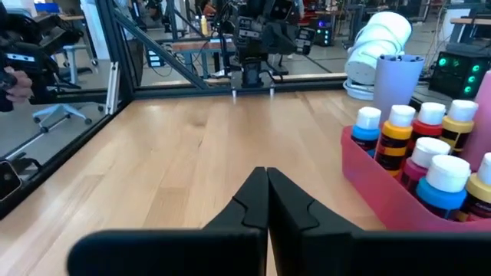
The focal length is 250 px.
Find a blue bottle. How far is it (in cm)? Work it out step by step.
Location: (440, 191)
Endpoints: (431, 212), (457, 157)
Size in pixels = sqrt((457 - 431)^2 + (212 - 157)^2) = 61 px
Physical size: about 5.2 cm
Distance from the camera = focal length * physical size / size in pixels = 250 * 5.2 / 61 = 21.3 cm
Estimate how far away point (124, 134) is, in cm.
52.0
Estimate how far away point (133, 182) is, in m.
0.37
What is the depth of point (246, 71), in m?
0.69
